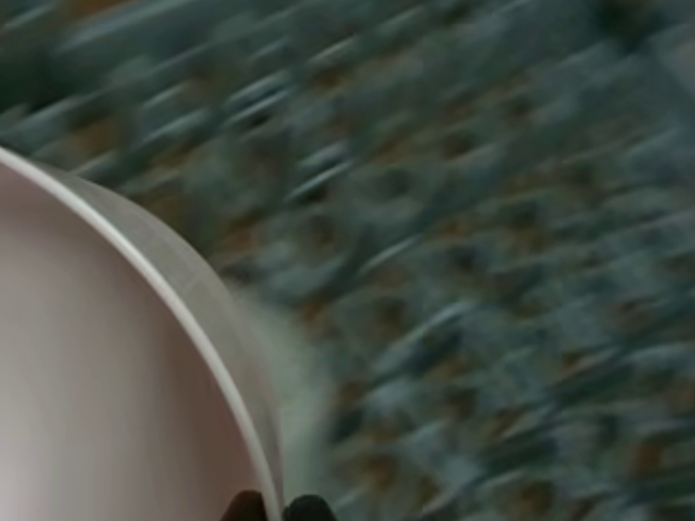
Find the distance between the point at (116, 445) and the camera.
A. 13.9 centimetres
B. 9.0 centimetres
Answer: A
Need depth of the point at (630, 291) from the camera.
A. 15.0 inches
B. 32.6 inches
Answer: A
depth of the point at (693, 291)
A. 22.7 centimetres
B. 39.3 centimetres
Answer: B
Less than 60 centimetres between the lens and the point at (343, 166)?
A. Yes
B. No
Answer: A
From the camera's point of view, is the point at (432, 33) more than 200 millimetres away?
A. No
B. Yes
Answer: B
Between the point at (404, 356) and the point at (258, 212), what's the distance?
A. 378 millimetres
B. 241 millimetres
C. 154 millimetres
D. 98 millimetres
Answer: D
